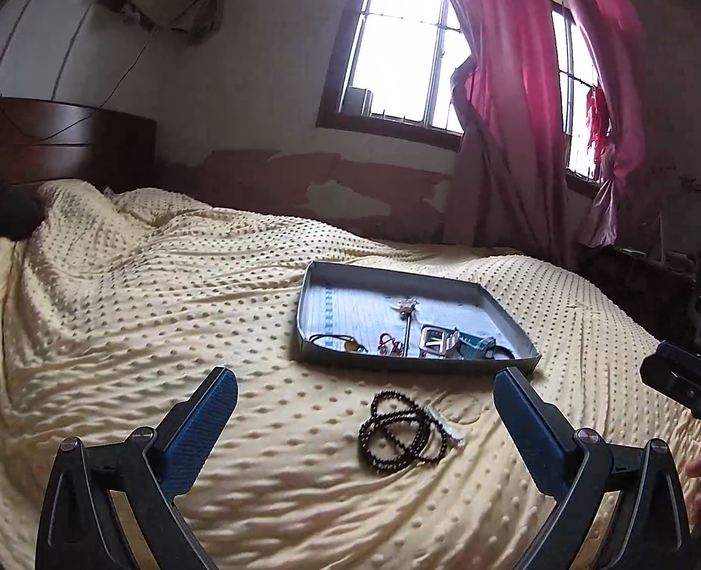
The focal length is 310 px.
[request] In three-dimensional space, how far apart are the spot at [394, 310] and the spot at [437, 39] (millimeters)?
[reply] 1463 millimeters
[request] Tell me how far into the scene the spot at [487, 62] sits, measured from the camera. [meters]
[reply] 1.03 meters
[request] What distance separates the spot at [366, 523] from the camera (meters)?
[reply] 0.17 meters
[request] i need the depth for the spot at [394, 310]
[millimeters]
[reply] 498 millimeters
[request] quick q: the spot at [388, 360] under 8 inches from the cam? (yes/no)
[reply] no
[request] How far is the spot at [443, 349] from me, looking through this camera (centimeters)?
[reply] 36 centimeters
